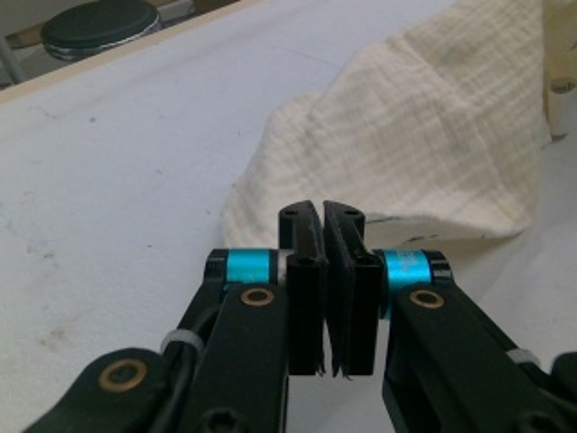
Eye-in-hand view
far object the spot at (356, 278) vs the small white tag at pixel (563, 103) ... the small white tag at pixel (563, 103)
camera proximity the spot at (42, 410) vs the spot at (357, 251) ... the spot at (357, 251)
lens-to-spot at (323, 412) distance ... 151 millimeters
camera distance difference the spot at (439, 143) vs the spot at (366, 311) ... 118 millimeters
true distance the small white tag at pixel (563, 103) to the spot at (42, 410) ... 332 millimeters
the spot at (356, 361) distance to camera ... 81 millimeters
